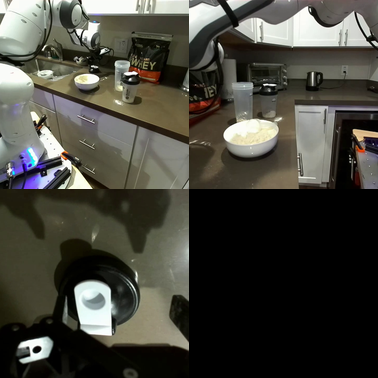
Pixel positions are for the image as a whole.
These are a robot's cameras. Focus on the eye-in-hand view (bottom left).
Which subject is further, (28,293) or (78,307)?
(28,293)

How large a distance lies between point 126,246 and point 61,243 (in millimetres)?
70

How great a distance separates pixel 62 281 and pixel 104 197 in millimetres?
99

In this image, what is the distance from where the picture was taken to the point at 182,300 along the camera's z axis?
150mm

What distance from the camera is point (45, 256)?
22.5 cm

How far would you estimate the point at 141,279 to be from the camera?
226 mm

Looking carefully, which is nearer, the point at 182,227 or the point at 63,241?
the point at 182,227

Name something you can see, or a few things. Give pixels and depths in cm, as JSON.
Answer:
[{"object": "black lid", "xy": [121, 287], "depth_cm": 20.7}]

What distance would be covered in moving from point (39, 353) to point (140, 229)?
0.147 meters

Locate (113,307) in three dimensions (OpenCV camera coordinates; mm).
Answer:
(22, 28, 219)

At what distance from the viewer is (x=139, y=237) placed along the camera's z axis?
0.650 ft

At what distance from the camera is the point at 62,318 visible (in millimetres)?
126

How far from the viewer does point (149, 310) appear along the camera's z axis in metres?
0.251

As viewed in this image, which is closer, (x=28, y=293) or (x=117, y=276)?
(x=117, y=276)

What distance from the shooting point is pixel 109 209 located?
0.186 metres

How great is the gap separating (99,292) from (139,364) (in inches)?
4.60

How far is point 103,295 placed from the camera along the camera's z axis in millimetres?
200

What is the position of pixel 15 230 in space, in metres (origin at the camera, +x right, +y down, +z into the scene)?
(-0.088, -0.059, 0.210)
